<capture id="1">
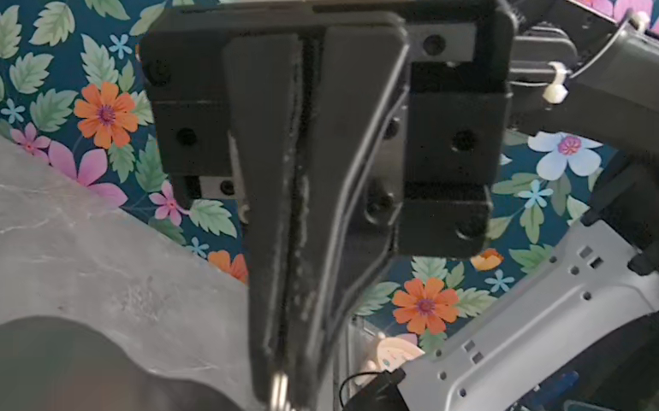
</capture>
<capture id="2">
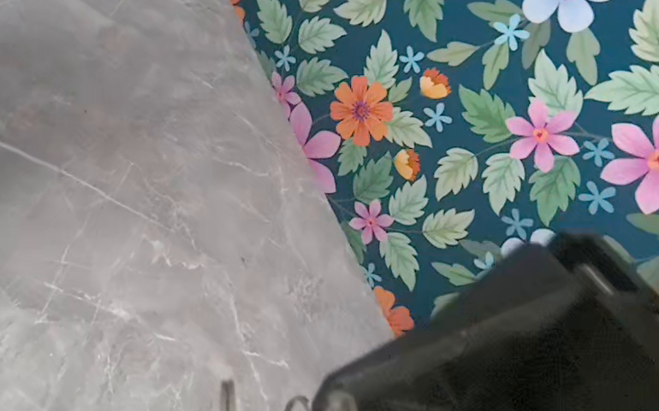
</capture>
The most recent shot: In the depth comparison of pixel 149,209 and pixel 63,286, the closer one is pixel 63,286.
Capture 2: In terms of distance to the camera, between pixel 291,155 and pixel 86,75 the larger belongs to pixel 291,155.
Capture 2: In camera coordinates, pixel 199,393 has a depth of 19 inches.
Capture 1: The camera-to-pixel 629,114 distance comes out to 13 inches.
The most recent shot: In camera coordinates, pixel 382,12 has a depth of 29 inches.
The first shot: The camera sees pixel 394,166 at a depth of 6 inches.
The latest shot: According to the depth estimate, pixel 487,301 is 7 inches from the camera.
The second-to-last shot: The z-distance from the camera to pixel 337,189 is 5 inches.
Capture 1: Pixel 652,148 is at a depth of 14 inches.
